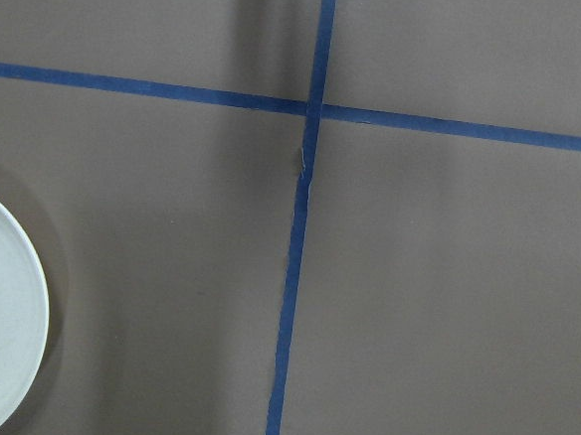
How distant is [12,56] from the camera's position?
324mm

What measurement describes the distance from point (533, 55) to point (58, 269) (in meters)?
0.372

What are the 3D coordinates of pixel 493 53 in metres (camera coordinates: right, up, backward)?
(0.144, 0.117, -0.325)

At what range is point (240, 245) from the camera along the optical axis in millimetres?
328

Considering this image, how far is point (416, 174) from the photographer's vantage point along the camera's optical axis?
0.327m

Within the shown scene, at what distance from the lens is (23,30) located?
1.060 ft

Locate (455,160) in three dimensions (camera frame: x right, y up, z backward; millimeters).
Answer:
(117, 41, -327)

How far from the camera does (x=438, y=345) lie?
1.087 ft

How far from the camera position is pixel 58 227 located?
0.328m

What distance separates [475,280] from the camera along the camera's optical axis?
0.330 m

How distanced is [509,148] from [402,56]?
10.1 cm

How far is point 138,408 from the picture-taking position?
33.2 centimetres

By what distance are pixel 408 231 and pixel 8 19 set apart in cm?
32.0

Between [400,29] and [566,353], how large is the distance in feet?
0.860

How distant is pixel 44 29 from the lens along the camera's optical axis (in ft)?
1.060

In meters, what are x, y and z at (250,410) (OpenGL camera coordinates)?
(-0.029, -0.140, -0.332)

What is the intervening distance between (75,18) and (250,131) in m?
0.146

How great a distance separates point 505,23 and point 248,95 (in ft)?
0.622
